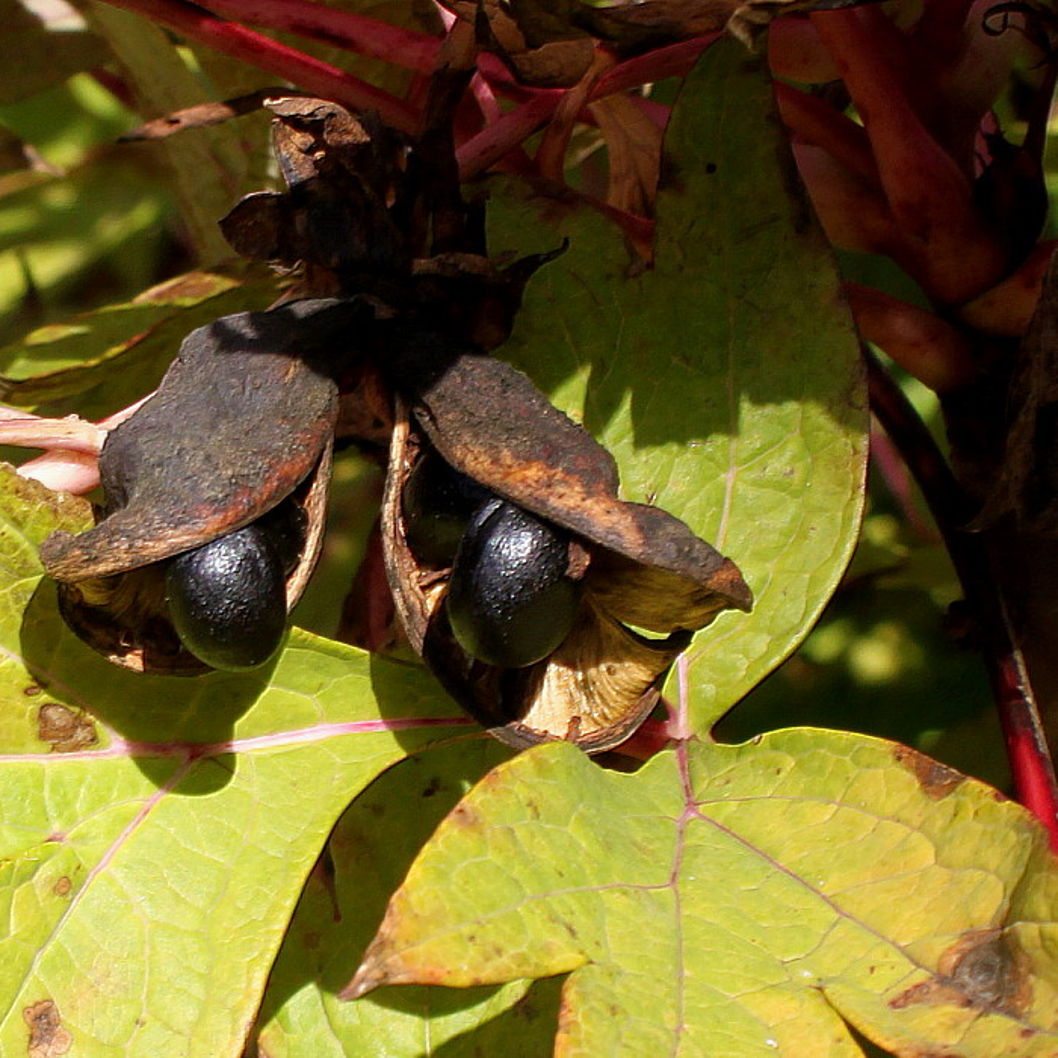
Q: How far is the brown dried seed capsule at (590,532) from me, looking through this camera, in centimetres? Roughly is fine. Digits only.
A: 11
Q: Can you tell me whether the glossy black seed at (511,588) or the point at (508,200) is closer to the camera?
A: glossy black seed at (511,588)
Q: From this vantage point, how far off is the green peony leaf at (714,361), in centimetres? Roughly is fine. Digits only.
A: 13
Q: What's the depth of the point at (343,747) in this frame, in centimetres? Roughly is fine. Digits only.
A: 13
Q: how far away is the green peony leaf at (714,361) from the brown dried seed capsule at (590,532)
I need it in centimetres. Roughly is fine. Digits only.
A: 2
